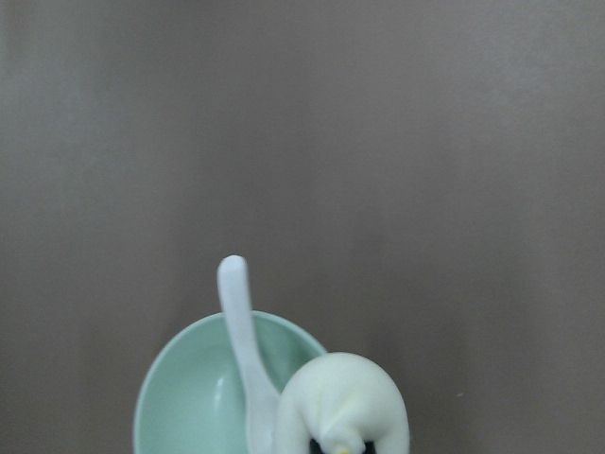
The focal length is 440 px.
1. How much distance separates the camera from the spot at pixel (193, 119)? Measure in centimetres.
36.1 cm
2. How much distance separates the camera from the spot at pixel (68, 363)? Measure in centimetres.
34.2 cm
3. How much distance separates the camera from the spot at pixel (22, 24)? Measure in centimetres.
44.8 cm
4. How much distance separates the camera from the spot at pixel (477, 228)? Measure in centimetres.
28.3 cm
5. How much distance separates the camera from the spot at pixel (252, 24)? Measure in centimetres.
36.6 cm
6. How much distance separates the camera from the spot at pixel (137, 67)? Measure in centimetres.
39.1 cm
